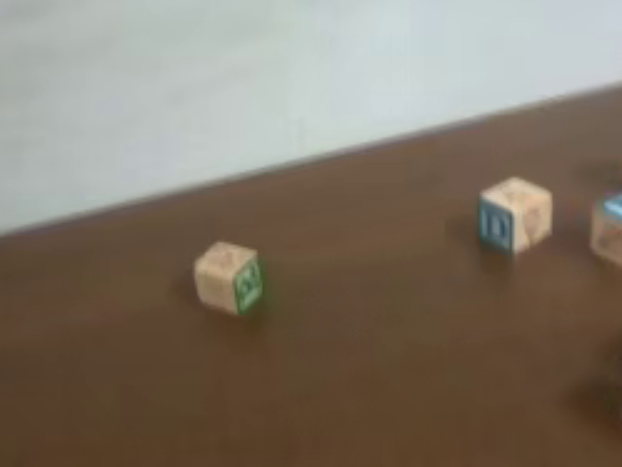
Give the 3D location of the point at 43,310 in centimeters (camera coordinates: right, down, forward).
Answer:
(-18.1, 5.3, 53.1)

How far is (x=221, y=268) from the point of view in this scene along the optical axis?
1.641 feet

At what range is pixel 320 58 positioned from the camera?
0.631 m

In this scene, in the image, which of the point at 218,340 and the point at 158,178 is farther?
the point at 158,178

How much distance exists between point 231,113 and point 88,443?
299 millimetres

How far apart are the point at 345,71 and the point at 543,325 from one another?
0.850 feet

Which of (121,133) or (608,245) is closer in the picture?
(608,245)

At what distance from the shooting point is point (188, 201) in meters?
0.637

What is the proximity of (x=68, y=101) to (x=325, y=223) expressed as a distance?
210mm

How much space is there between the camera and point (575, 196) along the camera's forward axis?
586mm

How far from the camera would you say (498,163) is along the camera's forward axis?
2.074 ft

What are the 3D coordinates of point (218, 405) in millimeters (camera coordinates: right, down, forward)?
(-51, 94, 441)

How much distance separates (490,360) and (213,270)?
0.164 meters

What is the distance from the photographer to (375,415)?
42.9 centimetres

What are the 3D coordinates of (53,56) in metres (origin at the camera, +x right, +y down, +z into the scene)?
(-0.186, -0.130, 0.569)

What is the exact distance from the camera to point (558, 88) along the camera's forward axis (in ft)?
2.308

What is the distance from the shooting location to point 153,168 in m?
0.638

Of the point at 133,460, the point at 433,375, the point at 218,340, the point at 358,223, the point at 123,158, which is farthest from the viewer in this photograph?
the point at 123,158

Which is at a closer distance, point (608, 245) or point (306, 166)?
point (608, 245)

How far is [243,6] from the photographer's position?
0.593 m

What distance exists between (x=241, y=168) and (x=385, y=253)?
0.539ft

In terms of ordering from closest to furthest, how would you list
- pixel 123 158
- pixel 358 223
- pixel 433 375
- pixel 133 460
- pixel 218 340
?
pixel 133 460
pixel 433 375
pixel 218 340
pixel 358 223
pixel 123 158

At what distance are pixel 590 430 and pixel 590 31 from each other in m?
0.378
